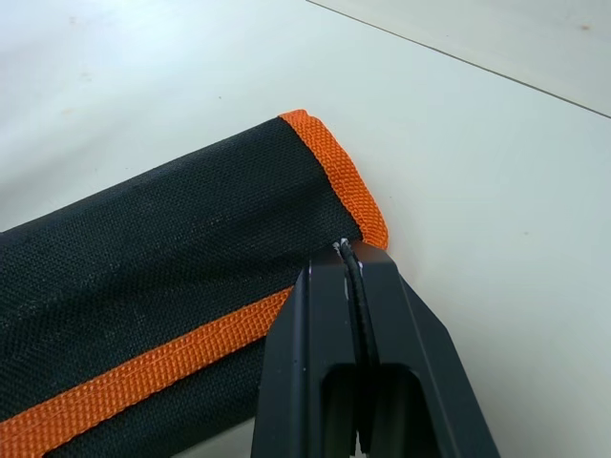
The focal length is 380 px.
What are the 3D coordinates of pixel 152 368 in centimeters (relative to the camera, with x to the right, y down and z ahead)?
(-3.4, 3.1, 8.3)

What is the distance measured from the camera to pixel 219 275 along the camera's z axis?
96 mm

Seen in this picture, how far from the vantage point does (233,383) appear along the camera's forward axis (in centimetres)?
8.4

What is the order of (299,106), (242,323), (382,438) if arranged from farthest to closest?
(299,106), (242,323), (382,438)

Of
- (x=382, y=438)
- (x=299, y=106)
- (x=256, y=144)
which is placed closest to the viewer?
(x=382, y=438)

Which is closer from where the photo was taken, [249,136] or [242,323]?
[242,323]

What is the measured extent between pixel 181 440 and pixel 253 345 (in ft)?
0.079

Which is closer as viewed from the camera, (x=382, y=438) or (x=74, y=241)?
(x=382, y=438)

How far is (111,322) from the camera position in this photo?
0.089m

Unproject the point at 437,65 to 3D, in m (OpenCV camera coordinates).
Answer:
(0.051, -0.063, 0.148)

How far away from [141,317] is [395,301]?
2.35 inches

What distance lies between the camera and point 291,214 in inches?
4.08

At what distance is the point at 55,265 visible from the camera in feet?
0.313

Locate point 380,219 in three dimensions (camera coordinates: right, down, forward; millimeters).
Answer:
(20, -2, 107)

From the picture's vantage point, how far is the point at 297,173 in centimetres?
10.7

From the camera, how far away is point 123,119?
0.146 meters

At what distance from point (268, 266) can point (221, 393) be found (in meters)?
0.032

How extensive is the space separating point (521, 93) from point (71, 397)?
0.162 meters

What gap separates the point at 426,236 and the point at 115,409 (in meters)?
0.087

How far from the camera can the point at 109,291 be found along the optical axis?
0.092 meters

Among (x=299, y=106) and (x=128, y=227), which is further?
(x=299, y=106)

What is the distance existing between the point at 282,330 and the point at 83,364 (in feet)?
0.166

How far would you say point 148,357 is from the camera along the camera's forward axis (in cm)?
8.4
